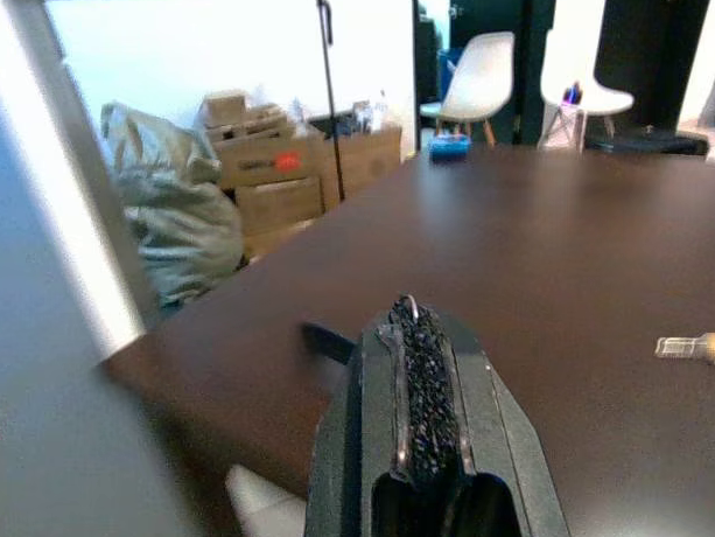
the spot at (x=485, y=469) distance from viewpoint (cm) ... 6.5
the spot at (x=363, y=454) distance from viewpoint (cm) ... 6.7
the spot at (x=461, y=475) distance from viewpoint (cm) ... 6.5
